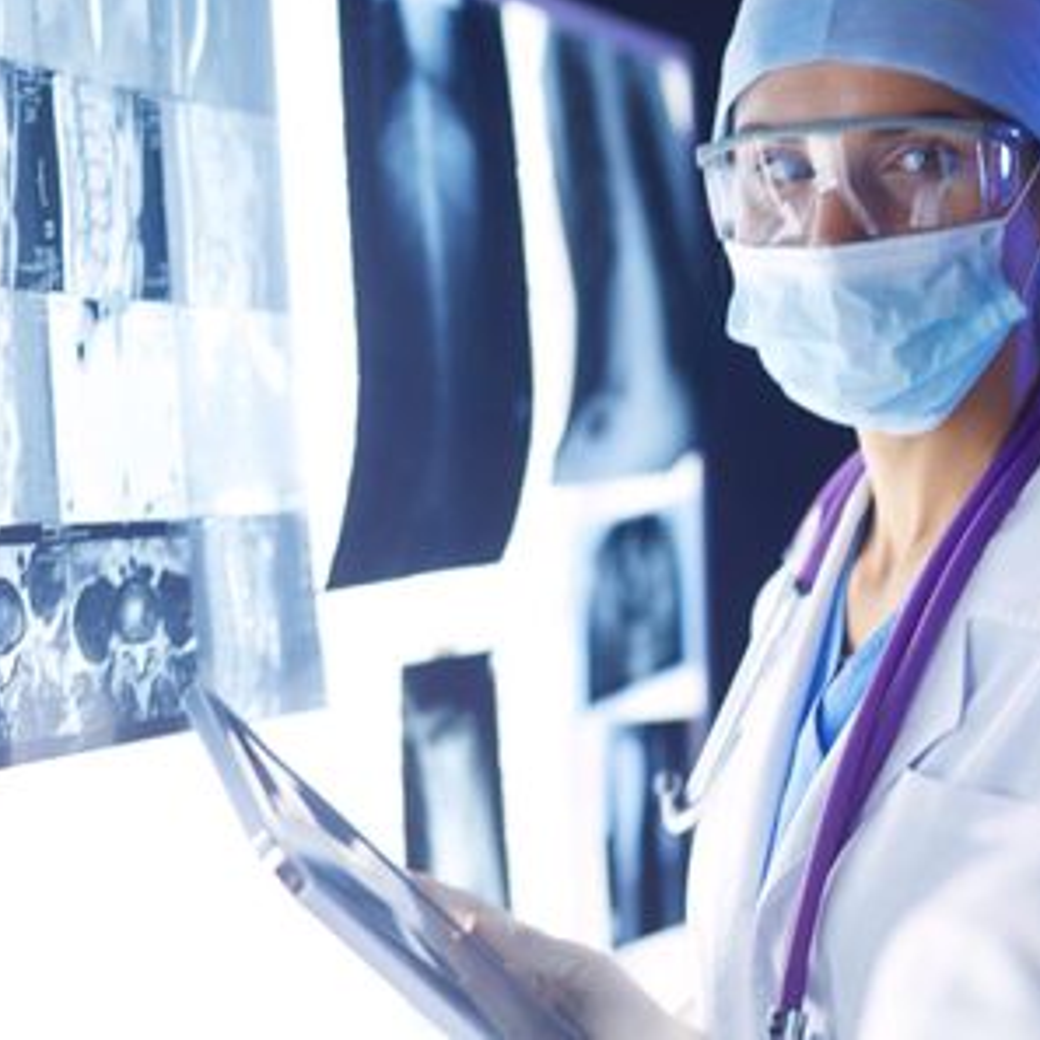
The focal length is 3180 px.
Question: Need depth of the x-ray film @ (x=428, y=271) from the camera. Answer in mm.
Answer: About 1872 millimetres from the camera.

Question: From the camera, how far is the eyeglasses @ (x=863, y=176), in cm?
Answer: Somewhere near 157.3 centimetres.

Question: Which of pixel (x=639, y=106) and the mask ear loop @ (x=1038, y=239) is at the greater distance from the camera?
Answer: It would be pixel (x=639, y=106).

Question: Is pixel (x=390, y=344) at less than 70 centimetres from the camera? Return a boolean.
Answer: false

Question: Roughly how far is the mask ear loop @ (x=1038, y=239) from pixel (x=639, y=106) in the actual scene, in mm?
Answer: 599 millimetres

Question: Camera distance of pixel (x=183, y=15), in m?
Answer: It's about 1.658 metres away.

